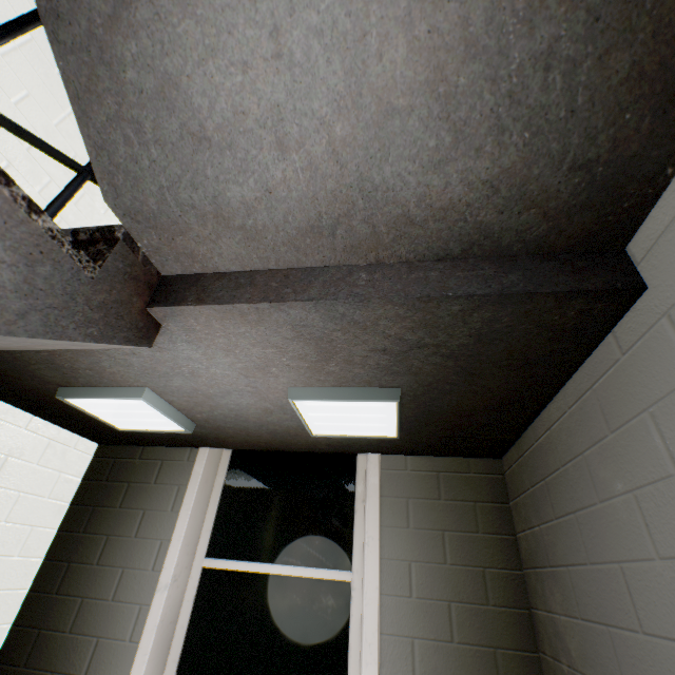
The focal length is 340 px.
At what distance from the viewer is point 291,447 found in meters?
2.35

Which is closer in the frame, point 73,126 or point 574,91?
point 574,91

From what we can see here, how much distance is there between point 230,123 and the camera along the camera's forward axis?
2.82 feet

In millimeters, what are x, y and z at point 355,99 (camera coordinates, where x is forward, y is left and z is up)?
(799, -44, 563)

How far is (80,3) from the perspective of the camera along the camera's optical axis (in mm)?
795

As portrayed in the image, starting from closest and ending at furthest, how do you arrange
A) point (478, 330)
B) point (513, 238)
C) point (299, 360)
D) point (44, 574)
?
point (513, 238)
point (478, 330)
point (299, 360)
point (44, 574)

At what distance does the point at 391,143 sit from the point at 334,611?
2.43 m

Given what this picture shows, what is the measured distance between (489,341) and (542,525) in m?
1.07

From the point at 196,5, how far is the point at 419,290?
2.85 feet

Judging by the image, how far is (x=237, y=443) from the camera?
2369 millimetres

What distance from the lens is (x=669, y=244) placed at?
83 cm

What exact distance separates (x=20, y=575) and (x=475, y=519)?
9.30 feet

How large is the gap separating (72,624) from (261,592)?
1111 mm

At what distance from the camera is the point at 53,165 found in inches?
93.4

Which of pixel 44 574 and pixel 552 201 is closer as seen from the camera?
pixel 552 201

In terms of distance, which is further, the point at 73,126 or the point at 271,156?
the point at 73,126

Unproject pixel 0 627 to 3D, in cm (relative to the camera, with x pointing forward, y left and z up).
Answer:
(200, 200, -171)

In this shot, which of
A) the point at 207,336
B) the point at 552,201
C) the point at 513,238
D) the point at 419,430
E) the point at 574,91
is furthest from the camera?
the point at 419,430

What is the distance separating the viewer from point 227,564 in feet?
7.28

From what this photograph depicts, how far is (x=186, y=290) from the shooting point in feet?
3.83

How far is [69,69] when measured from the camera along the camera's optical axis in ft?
2.81

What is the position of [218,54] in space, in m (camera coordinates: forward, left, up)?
(0.80, 0.28, 0.67)

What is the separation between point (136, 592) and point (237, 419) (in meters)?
1.26
